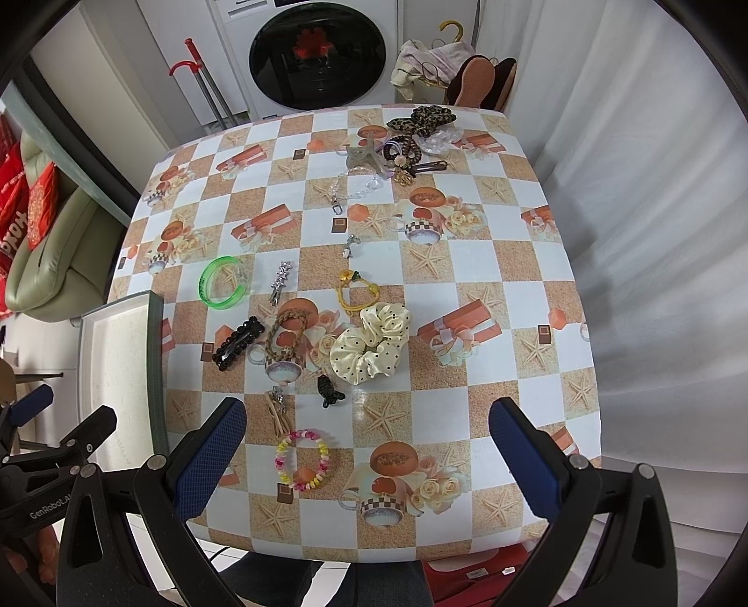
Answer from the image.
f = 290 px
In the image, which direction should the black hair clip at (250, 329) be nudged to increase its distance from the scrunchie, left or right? Left
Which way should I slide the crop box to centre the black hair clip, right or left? Left
